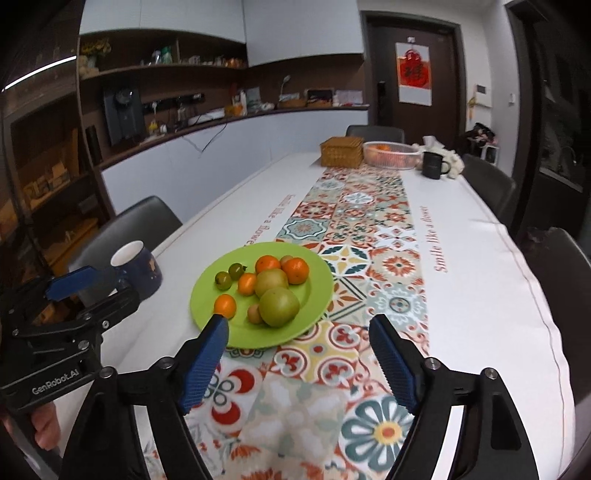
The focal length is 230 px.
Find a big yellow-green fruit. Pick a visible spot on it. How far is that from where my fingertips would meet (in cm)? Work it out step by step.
Where the fingertips would meet: pixel (300, 317), depth ≈ 12.9 cm
Big yellow-green fruit: pixel (277, 305), depth ≈ 26.2 cm
Forward = object depth − fingertip depth = 26.2 − 12.9 = 13.3 cm
Right of the fingertips ≈ -2.6 cm
Down from the fingertips ≈ 2.4 cm
Total distance = √(forward² + right² + down²) = √(13.3² + (-2.6)² + 2.4²) = 13.8 cm
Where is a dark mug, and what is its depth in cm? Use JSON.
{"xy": [136, 267], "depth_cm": 31.6}
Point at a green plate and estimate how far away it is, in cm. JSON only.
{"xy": [314, 294], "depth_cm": 31.5}
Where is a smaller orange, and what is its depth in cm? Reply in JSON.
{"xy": [224, 305], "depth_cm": 28.8}
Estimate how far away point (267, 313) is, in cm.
26.2
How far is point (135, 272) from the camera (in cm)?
31.6
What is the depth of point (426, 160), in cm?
70.3
